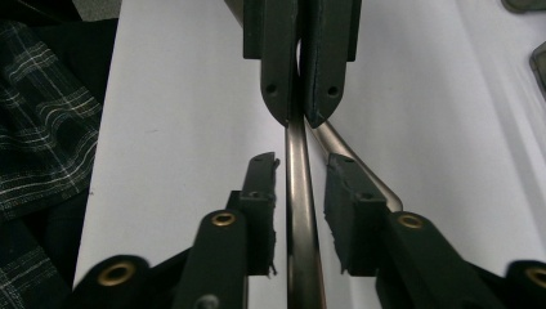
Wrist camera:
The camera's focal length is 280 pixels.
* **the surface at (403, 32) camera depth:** 180 mm
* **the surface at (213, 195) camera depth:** 145 mm
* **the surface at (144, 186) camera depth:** 148 mm
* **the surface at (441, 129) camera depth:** 156 mm
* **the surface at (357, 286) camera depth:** 129 mm
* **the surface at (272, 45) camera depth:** 67 mm
